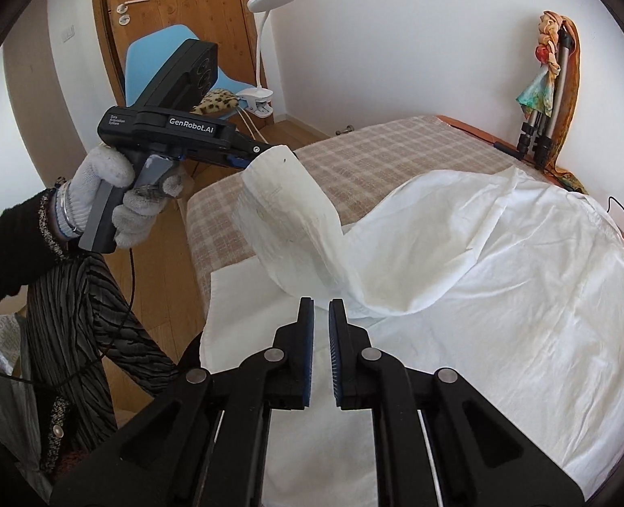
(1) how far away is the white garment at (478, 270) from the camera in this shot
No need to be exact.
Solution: 193 millimeters
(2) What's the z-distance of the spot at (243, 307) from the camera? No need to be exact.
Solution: 205 millimeters
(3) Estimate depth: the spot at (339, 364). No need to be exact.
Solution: 76 millimeters
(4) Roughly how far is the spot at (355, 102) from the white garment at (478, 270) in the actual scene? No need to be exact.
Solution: 908 millimeters
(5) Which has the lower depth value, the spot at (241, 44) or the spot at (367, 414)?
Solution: The spot at (367, 414)
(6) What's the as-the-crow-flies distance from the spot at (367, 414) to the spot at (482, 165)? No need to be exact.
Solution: 400 millimeters
